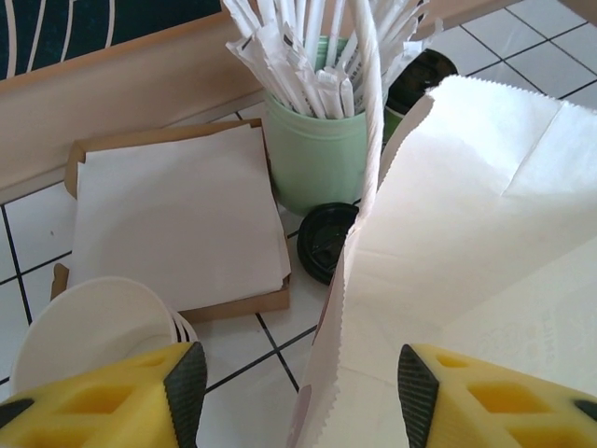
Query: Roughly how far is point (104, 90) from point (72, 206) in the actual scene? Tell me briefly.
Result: 13.9 centimeters or so.
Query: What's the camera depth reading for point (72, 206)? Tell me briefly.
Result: I'd say 42.5 centimeters.
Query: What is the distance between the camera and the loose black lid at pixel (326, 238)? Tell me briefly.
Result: Estimated at 38.2 centimeters.
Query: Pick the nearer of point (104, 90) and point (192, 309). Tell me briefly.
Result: Point (192, 309) is nearer.
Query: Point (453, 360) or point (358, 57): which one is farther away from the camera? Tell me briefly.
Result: It would be point (358, 57).
